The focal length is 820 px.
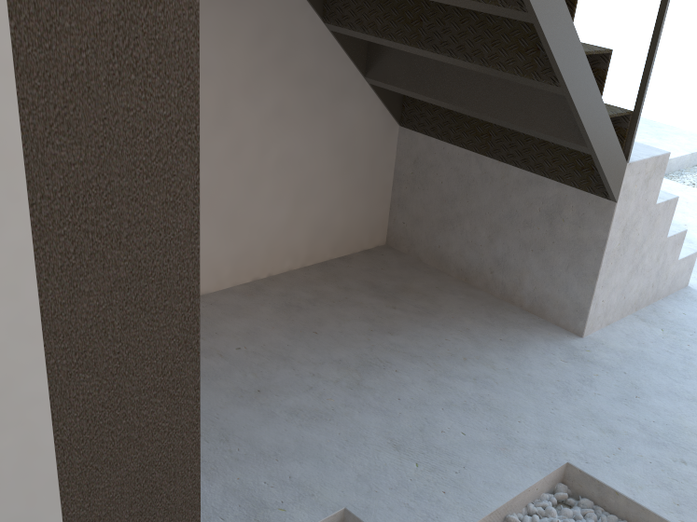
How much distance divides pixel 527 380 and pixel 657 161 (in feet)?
3.32

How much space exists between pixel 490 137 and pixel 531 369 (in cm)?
101

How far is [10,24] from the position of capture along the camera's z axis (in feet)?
4.00

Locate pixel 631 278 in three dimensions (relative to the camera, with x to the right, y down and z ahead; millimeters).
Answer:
(1189, 70, 3420)

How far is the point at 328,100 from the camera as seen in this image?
3479mm

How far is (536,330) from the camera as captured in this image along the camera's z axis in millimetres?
3334

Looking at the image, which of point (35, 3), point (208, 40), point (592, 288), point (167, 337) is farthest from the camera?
point (592, 288)

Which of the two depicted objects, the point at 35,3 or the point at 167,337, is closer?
the point at 35,3

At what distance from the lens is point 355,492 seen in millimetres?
2290

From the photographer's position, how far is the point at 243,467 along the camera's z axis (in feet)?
7.73

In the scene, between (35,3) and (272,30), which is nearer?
(35,3)

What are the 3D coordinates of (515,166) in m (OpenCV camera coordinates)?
(0.68, -0.38, 3.39)

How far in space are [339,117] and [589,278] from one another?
4.05ft

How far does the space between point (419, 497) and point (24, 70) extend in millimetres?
1556

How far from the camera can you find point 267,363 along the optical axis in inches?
115

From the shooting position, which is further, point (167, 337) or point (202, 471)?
point (202, 471)

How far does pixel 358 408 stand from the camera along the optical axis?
2.69 m

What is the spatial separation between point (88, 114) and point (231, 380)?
1.58 metres

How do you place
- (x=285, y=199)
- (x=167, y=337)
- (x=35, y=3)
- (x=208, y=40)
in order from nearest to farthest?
1. (x=35, y=3)
2. (x=167, y=337)
3. (x=208, y=40)
4. (x=285, y=199)

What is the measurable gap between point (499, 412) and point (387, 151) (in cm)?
152

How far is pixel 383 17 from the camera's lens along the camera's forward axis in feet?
10.0

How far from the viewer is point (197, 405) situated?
171 centimetres

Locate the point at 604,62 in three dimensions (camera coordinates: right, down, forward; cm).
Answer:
(84, -65, 274)
